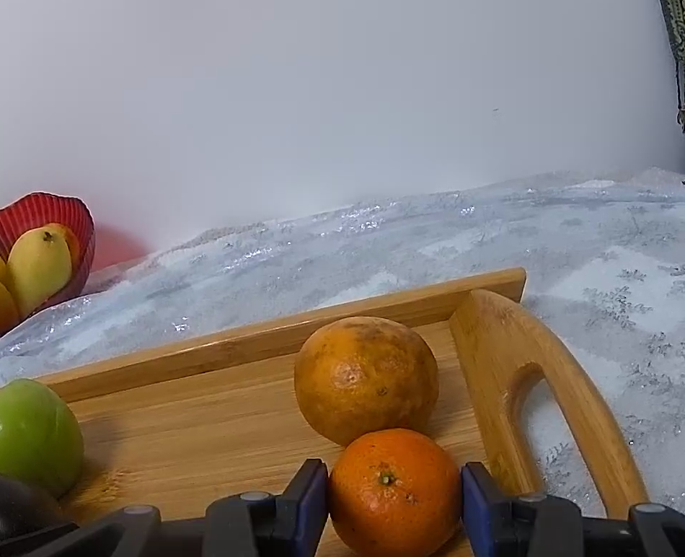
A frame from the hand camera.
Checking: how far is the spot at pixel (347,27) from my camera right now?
558 mm.
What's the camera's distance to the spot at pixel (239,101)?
598 mm.
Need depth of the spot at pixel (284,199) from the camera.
644 mm.
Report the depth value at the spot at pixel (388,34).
558 mm.
